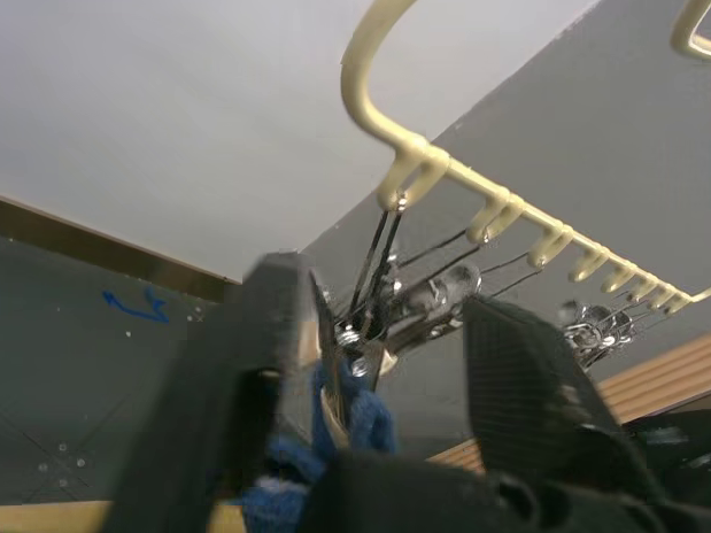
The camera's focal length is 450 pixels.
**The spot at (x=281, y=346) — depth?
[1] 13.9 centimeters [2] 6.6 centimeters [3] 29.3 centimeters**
2

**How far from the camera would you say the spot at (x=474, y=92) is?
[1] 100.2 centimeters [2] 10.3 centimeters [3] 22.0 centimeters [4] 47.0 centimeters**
1

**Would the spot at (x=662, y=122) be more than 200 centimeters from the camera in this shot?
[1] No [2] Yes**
1

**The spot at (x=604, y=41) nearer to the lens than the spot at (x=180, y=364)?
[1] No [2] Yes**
1

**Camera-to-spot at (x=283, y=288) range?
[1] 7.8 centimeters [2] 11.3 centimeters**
1

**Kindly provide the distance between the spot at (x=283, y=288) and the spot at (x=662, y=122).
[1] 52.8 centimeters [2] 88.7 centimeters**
2

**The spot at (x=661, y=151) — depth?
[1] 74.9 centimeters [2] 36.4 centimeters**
1

